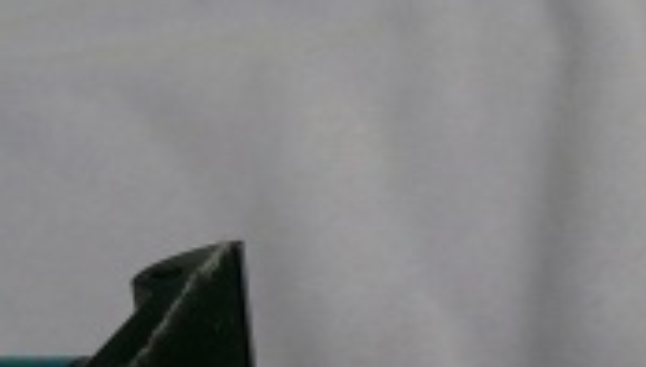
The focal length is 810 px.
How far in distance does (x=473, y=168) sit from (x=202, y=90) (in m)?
0.09

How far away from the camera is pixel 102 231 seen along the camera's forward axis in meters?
0.21

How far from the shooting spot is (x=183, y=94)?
246 mm

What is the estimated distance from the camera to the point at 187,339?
0.292 ft

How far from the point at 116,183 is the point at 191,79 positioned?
44 mm

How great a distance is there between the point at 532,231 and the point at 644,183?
0.098 feet

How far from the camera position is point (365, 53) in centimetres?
24.2

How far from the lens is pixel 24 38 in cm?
28.7

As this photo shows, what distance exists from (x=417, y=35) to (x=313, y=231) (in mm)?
80

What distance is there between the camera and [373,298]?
176 millimetres

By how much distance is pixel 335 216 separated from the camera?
0.20 m

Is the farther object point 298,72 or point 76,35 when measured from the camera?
point 76,35

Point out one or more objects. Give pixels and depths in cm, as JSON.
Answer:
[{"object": "towel", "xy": [413, 94], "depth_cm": 22.3}]

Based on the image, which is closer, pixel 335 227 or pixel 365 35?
pixel 335 227

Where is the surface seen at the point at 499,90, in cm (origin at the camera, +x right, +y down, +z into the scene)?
(4.8, -2.5, 21.7)

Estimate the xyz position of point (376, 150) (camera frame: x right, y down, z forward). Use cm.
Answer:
(1.4, -0.8, 21.1)

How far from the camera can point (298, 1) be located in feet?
0.89

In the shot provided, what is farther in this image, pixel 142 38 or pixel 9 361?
pixel 142 38
